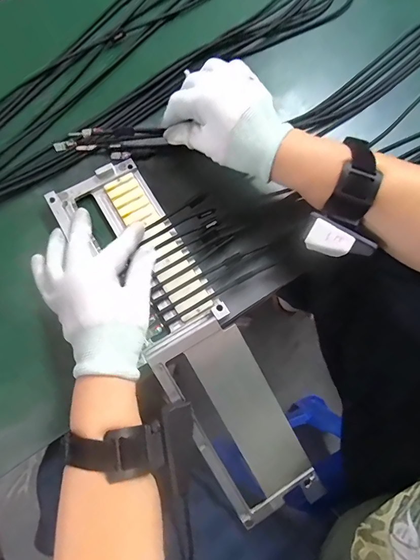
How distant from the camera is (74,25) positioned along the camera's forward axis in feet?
1.594

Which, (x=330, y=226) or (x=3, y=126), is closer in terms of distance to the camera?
(x=330, y=226)

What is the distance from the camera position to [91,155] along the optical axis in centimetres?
41.4

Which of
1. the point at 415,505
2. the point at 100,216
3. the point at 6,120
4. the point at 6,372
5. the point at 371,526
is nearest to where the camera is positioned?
the point at 415,505

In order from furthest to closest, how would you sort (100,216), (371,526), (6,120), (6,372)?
(6,120), (100,216), (6,372), (371,526)

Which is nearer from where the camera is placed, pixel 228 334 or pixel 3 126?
pixel 228 334

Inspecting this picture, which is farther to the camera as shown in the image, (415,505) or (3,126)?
(3,126)

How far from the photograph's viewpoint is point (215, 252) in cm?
37.1

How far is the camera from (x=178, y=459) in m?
0.305

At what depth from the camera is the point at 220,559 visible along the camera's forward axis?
33.9 centimetres

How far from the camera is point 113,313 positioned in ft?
1.007

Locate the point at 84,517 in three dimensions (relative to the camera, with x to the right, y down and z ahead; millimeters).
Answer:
(-92, 174, 268)

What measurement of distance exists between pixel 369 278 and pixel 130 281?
279mm

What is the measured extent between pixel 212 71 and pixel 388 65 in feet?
0.934

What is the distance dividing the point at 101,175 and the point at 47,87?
14.9 cm

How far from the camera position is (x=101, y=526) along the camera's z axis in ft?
0.887

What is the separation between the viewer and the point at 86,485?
0.918 feet

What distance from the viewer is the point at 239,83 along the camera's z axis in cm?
33.5

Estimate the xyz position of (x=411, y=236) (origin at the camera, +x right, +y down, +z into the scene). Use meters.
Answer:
(0.177, -0.038, 0.321)

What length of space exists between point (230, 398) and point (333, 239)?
0.581ft

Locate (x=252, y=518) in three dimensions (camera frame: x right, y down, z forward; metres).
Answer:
(0.042, 0.233, 0.358)

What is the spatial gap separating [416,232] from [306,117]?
18.9 cm

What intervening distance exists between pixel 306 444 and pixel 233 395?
533 mm
